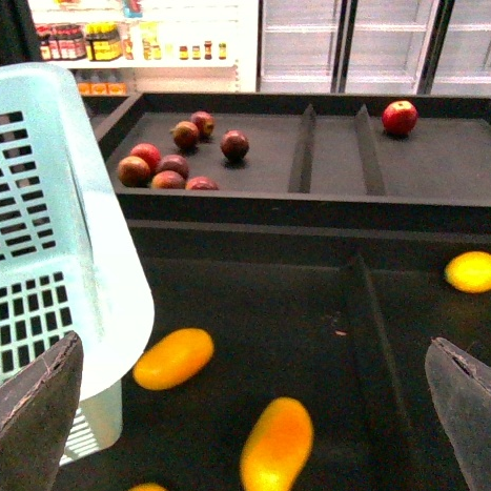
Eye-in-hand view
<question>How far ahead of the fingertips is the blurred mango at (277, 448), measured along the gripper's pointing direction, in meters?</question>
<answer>Moving straight along its axis, the tool tip reaches the level of the blurred mango at (277, 448) after 0.209 m.</answer>
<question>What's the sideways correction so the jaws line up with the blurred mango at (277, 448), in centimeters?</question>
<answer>Compared with the fingertips, the blurred mango at (277, 448) sits off to the side by 5.2 cm right.</answer>
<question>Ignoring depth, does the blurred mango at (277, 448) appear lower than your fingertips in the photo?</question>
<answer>Yes.</answer>
